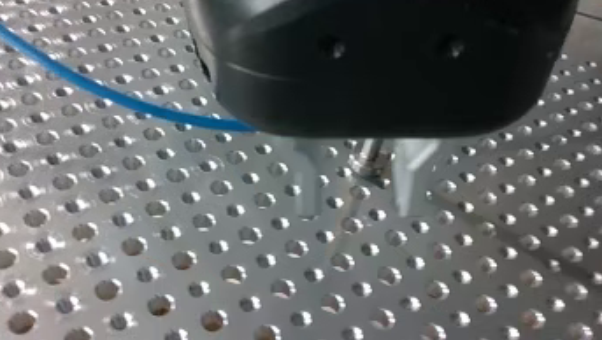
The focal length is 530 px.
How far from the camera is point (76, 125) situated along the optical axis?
0.248 metres

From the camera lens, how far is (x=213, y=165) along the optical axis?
0.245 meters

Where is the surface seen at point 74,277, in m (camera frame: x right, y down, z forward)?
(-0.082, 0.039, 0.197)

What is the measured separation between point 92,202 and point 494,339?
0.168 metres

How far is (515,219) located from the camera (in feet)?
0.811

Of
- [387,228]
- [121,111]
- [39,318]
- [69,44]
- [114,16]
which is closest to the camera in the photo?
[39,318]

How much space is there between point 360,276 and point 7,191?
0.477 feet

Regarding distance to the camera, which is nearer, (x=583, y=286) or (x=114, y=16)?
(x=583, y=286)

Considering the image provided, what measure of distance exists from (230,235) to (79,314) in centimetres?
6.1

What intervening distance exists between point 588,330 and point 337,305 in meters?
0.103

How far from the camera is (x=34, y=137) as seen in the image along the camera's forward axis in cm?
24.0

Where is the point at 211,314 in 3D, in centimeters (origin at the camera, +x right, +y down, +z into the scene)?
(-3.3, 5.3, 19.6)

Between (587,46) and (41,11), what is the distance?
0.350 m

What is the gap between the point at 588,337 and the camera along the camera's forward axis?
0.210 m

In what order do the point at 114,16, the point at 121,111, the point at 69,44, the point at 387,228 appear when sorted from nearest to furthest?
the point at 387,228 < the point at 121,111 < the point at 69,44 < the point at 114,16

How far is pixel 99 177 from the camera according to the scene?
230 mm

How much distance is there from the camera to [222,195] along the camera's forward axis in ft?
0.763

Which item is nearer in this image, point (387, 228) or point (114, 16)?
point (387, 228)

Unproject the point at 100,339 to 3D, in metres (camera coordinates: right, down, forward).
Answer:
(-0.067, 0.057, 0.184)

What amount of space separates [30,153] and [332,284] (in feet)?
0.461

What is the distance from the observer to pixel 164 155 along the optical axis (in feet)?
0.811

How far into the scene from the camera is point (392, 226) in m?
0.234
